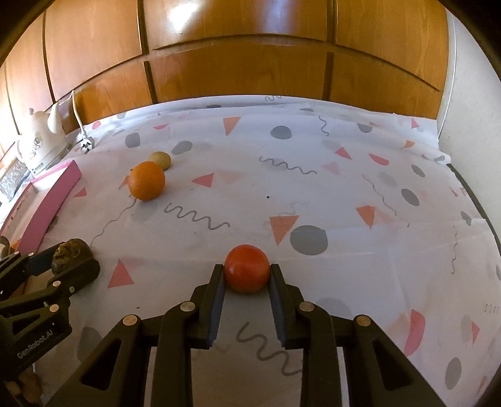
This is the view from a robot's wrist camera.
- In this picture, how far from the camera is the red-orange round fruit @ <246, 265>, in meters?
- 0.108 m
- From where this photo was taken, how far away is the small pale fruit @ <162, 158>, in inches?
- 8.0 in
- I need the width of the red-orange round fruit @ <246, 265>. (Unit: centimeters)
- 2.7 cm
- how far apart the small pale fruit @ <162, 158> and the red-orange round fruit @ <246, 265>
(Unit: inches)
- 6.5 in
